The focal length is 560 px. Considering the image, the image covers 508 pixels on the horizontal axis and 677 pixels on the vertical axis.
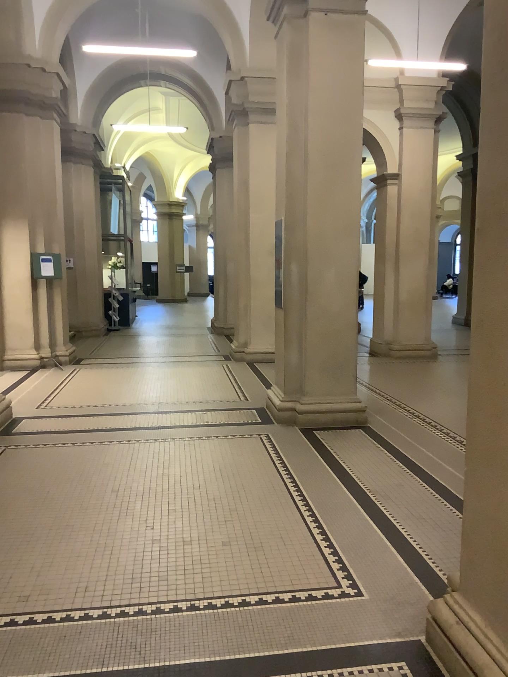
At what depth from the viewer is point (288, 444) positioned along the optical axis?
16.3 feet

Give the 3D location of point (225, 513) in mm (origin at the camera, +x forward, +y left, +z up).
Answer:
(3574, 178, -1156)

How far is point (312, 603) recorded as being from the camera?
2.61 metres

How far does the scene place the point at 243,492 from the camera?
3916 millimetres

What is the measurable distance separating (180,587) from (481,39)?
268 centimetres

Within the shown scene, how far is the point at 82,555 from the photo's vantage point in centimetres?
303

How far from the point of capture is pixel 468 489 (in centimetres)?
217

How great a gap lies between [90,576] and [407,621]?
1540mm

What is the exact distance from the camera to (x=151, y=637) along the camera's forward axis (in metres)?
2.37

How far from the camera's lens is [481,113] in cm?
201

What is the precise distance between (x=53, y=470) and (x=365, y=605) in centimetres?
266

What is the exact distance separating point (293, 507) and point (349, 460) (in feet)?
3.41

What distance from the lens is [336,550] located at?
3.09 meters

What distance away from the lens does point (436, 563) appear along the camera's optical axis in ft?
9.78

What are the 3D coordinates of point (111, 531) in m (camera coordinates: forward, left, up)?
(3.30, 0.83, -1.18)

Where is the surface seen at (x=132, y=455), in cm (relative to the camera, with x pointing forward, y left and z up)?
(466, 100, -102)
